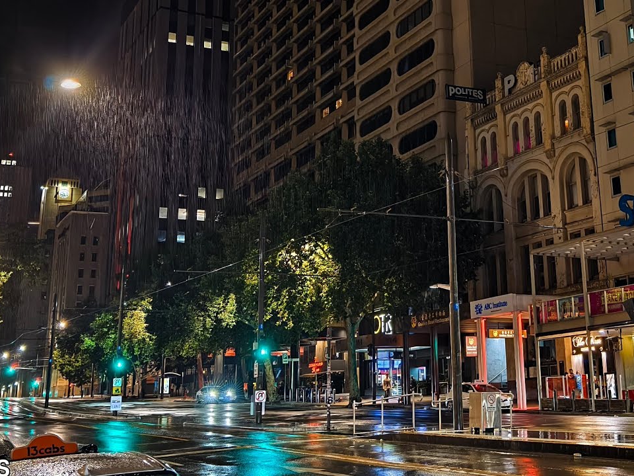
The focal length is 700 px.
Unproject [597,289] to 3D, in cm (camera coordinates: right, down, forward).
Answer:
(1523, 278, 3796)

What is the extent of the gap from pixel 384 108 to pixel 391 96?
142cm

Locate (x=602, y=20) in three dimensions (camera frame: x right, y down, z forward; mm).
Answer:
(15743, -11992, 38521)

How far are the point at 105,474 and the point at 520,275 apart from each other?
42.1m

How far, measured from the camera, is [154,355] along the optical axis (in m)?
71.6

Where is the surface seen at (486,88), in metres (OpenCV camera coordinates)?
(12.14, -10.67, 50.14)

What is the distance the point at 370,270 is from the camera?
4011 centimetres

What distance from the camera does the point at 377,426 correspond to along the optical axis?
24.8 metres

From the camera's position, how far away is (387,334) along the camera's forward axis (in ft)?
163

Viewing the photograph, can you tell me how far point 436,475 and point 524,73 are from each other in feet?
124

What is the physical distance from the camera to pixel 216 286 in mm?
49361

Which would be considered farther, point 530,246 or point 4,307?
point 530,246

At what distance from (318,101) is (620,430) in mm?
58647

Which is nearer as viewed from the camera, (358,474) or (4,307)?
(358,474)

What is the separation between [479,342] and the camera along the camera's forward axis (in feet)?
133

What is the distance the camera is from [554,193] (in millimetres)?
41407

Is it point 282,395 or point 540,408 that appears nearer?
point 540,408

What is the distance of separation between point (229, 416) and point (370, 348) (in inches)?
566

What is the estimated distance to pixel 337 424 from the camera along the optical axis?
2642 cm

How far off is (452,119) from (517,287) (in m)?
14.1

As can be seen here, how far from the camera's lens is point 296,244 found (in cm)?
4182

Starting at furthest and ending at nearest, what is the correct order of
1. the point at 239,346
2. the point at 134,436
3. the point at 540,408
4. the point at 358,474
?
the point at 239,346
the point at 540,408
the point at 134,436
the point at 358,474

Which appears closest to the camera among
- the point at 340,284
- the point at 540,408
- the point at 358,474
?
the point at 358,474
